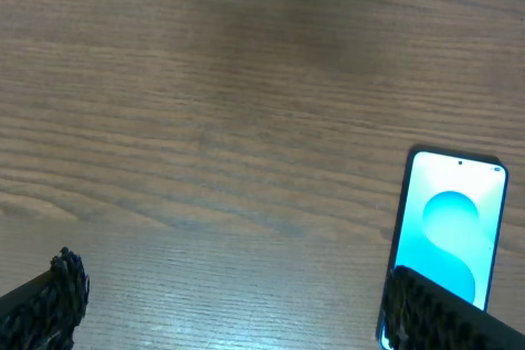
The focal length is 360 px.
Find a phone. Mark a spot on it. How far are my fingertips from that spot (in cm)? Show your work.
Where the fingertips would meet: pixel (231, 288), depth ≈ 9.5 cm
Phone: pixel (454, 188), depth ≈ 27.5 cm
Forward = object depth − fingertip depth = 27.5 − 9.5 = 18.0 cm
Right of the fingertips ≈ 17.0 cm
Down from the fingertips ≈ -1.3 cm
Total distance = √(forward² + right² + down²) = √(18.0² + 17.0² + (-1.3)²) = 24.8 cm
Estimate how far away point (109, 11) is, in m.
0.290
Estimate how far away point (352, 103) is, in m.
0.285
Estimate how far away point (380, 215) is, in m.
0.281
